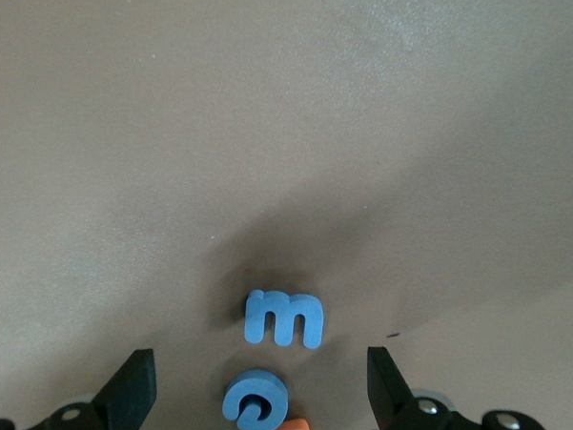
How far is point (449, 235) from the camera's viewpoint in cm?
16.9

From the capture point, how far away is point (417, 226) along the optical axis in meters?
0.169

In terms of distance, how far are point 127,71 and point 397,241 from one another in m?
0.142

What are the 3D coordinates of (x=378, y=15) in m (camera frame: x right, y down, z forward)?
(0.038, -0.083, 0.154)

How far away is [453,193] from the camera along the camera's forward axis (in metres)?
0.166

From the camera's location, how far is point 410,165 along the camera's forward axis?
0.164 meters

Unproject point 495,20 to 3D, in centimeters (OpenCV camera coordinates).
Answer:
(8.6, -8.0, 15.3)

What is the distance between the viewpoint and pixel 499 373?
18.1cm

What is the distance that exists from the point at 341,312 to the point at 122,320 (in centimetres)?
10.9

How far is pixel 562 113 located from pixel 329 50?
10.4cm

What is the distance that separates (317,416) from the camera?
18.8 cm

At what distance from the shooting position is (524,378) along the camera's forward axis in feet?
0.593

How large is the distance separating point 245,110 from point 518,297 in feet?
0.506

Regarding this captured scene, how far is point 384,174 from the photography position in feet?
0.542

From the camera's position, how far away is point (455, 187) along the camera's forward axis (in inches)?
6.50

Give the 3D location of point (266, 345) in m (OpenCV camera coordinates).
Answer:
(-0.010, 0.065, 0.182)

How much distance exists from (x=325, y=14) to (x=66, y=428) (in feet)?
0.555

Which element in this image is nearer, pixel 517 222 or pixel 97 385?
pixel 517 222

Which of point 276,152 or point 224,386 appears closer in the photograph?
point 276,152

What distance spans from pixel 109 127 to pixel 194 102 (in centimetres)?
4.1

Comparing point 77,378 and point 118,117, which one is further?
point 77,378
